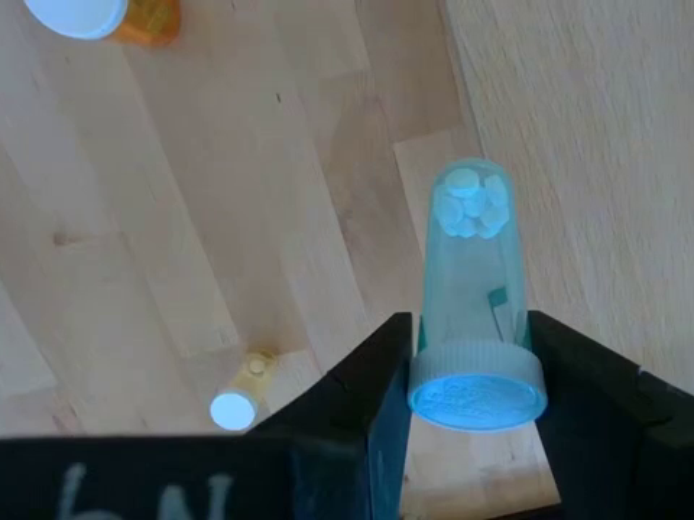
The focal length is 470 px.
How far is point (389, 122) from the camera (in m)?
0.29
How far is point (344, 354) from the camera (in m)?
0.34
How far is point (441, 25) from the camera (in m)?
0.28
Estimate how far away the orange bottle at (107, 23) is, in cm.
24.9
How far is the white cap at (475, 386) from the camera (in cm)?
8.5
